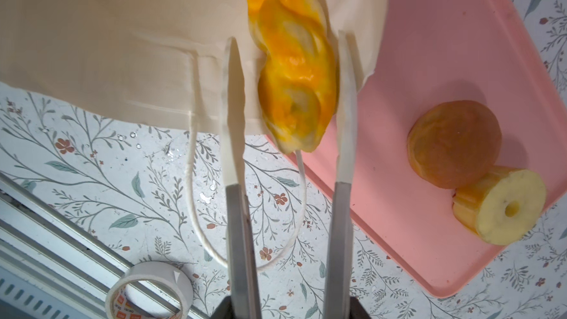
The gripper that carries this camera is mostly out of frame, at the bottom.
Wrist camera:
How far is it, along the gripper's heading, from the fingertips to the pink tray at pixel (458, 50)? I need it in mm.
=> 215 millimetres
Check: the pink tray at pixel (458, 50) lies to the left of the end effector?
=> No
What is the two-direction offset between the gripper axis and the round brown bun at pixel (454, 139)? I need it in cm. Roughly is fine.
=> 17 centimetres to the right, then 3 centimetres up
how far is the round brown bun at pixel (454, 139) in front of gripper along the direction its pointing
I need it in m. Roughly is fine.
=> 0.16 metres
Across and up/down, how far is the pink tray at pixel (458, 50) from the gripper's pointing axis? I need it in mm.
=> 191 millimetres to the right, then 107 millimetres up
